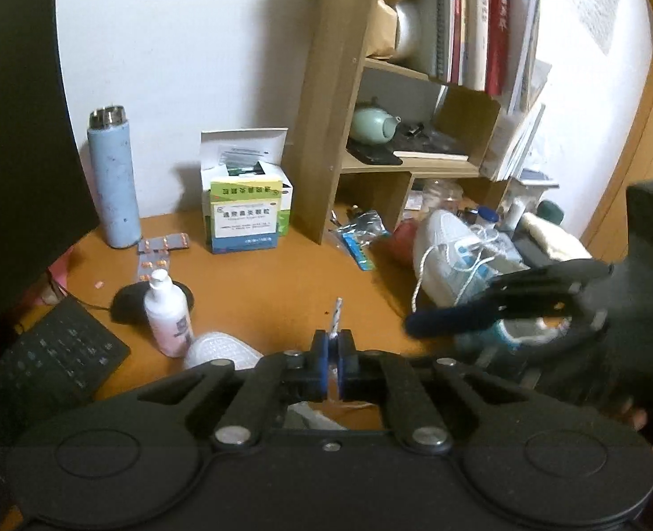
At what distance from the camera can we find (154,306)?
291 mm

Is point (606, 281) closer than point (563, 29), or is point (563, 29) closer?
point (606, 281)

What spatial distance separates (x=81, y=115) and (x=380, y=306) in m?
0.551

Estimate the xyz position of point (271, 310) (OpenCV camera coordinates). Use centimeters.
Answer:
(-7.0, 5.7, 42.1)

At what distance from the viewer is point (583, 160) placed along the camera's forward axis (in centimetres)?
118.8

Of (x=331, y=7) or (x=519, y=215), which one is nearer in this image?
(x=331, y=7)

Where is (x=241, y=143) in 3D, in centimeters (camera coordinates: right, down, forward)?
(-13.1, -18.8, 47.8)

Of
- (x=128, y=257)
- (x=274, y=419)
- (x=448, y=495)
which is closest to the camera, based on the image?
(x=448, y=495)

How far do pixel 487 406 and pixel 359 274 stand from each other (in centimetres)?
43.8

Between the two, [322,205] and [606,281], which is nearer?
[606,281]

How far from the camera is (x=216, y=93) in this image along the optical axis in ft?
1.542

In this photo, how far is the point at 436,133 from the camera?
61.1 cm

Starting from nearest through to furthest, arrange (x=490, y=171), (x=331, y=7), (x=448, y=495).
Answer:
(x=448, y=495), (x=331, y=7), (x=490, y=171)

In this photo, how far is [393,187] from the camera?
22.55 inches

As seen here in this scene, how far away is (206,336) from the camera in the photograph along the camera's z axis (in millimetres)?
305

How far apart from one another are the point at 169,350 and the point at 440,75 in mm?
512

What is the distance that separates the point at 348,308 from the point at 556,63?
1037mm

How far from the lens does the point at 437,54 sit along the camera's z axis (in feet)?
1.279

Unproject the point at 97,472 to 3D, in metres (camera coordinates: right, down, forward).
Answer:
(-0.041, 0.037, 0.040)

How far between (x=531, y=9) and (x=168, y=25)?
54.2cm

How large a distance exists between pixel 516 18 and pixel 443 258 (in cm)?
39.6

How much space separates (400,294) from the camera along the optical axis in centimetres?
48.3

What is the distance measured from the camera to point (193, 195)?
1.870 feet
